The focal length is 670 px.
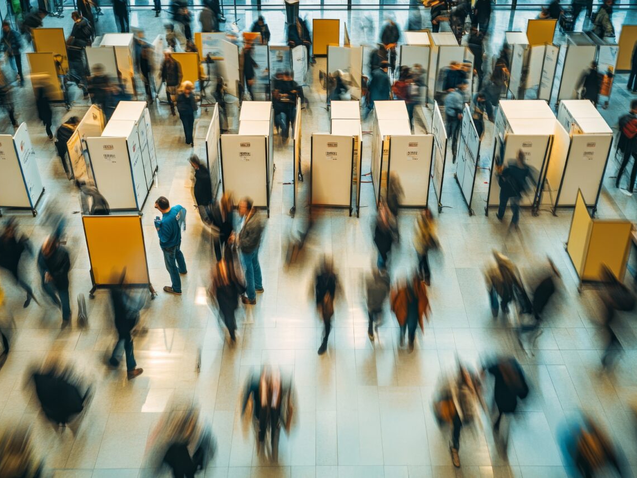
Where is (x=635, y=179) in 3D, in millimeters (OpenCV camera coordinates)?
(6361, -1203, 13424)

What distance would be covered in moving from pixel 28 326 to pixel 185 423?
140 inches

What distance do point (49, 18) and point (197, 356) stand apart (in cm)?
1789

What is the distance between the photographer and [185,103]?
14363 mm

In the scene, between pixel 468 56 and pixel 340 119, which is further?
pixel 468 56

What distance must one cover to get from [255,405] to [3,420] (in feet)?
11.6

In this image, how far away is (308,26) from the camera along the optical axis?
22.1 metres

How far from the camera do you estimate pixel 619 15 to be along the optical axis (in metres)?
23.2

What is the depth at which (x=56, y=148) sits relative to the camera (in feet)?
48.9

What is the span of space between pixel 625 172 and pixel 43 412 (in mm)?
11822

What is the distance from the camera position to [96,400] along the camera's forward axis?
9.02 metres

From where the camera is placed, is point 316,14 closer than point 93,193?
No

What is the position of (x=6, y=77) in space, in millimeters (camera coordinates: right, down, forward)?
(-7867, -4068, 17065)

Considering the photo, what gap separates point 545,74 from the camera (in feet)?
56.0

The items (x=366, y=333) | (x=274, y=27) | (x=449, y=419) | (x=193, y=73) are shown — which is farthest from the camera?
(x=274, y=27)

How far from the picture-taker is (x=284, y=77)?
14682 millimetres

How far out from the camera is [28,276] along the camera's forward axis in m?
11.1

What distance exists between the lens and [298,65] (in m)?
17.4

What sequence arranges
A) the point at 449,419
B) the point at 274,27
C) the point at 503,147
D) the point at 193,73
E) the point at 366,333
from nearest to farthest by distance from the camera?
the point at 449,419
the point at 366,333
the point at 503,147
the point at 193,73
the point at 274,27

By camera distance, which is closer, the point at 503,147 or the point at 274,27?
the point at 503,147

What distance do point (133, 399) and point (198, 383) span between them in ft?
2.90

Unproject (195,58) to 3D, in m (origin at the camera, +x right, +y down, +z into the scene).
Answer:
(-3.05, -4.48, 16.76)

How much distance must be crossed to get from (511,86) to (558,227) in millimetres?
6626
